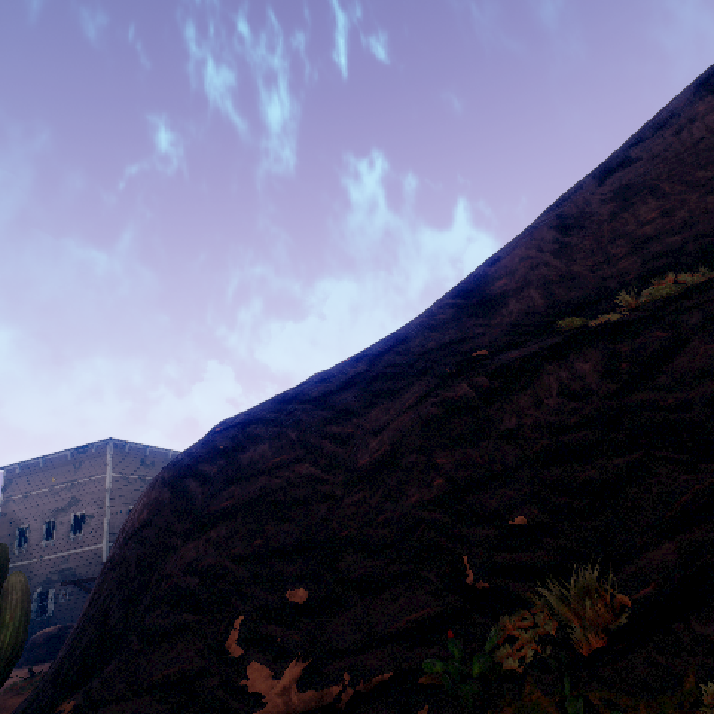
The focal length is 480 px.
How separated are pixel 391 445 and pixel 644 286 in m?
6.13

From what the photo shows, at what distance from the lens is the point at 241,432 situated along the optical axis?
1116cm

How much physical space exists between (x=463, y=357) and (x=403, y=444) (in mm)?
2623

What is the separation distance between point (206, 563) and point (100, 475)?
26325 millimetres

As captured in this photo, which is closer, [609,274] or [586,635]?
[586,635]

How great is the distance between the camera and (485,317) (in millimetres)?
11001

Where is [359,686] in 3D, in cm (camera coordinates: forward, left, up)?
(448, -4, -310)

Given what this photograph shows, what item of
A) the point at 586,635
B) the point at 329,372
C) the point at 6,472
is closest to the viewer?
the point at 586,635

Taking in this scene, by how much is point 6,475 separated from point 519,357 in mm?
36111

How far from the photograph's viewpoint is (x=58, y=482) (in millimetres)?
31193

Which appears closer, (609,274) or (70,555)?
(609,274)

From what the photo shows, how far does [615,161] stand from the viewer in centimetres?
1245

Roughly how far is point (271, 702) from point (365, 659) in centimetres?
97

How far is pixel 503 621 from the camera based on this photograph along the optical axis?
440cm

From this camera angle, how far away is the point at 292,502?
325 inches

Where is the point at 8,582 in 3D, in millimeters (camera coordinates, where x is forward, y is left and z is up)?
(7159, 4818, -3152)

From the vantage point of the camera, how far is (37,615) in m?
28.7

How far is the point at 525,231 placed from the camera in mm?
12954

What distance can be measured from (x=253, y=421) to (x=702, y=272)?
9.76m

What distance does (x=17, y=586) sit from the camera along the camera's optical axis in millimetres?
7147

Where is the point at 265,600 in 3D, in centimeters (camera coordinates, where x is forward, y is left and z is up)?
(644, 117, -322)

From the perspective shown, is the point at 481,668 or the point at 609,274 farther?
the point at 609,274

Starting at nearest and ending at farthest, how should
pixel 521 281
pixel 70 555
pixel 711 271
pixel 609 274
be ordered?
pixel 711 271
pixel 609 274
pixel 521 281
pixel 70 555
